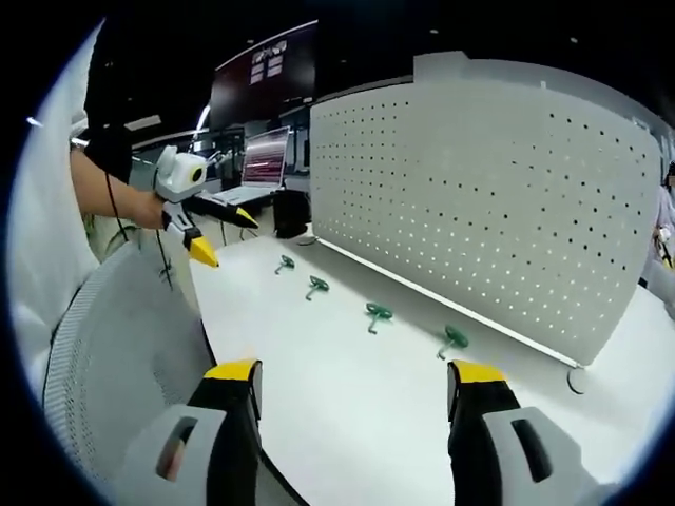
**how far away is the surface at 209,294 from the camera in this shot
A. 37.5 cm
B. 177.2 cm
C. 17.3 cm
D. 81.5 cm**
A. 37.5 cm

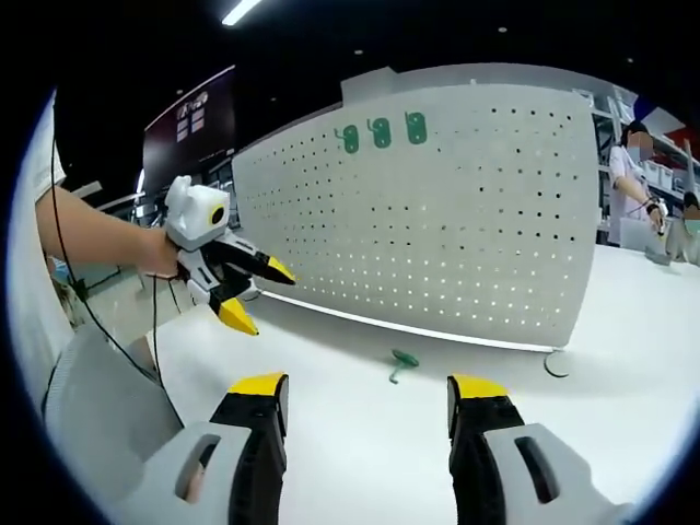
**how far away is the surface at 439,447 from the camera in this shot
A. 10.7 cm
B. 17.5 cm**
B. 17.5 cm

